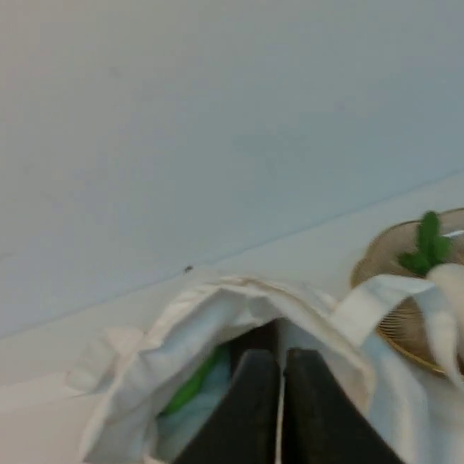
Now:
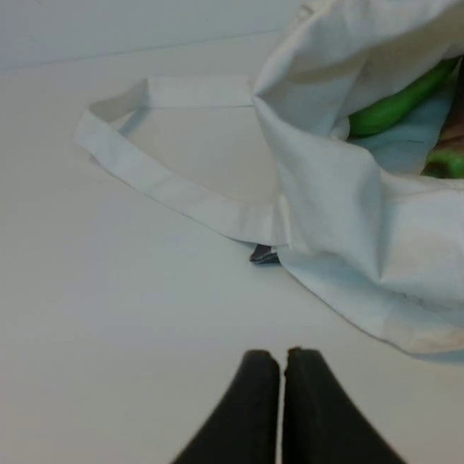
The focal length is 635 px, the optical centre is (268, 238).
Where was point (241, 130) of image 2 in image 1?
[69, 425]
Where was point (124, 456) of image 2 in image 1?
out of view
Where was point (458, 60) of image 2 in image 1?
[225, 344]
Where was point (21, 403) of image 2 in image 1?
out of view
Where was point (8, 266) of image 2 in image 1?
out of view
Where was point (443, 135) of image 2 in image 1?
hidden
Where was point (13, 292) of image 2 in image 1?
out of view
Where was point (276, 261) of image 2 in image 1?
out of view
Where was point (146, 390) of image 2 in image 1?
out of view
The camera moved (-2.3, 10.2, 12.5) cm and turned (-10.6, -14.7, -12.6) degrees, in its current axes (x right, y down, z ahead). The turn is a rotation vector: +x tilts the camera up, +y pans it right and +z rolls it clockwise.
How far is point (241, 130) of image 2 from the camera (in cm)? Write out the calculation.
Same point in image 1: (69, 425)
Lens distortion: small
With the camera's turn undone = (69, 425) rotated by (10.6, 14.7, 12.6) degrees = (220, 270)
Shift in y = 270 - 130 = 140 px
Pixels from centre = 270 - 238 = 32 px
Depth = (focal length * move down - pixels from centre * move ahead) / shift = (635 * 10.2 - 32 * 12.5) / 140 = (6477 - 400) / 140 = 6077 / 140 = 43.4 cm
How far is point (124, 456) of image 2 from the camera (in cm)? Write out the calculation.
Same point in image 1: out of view, so can't triangulate
Depth by eye ≈ 25.9 cm
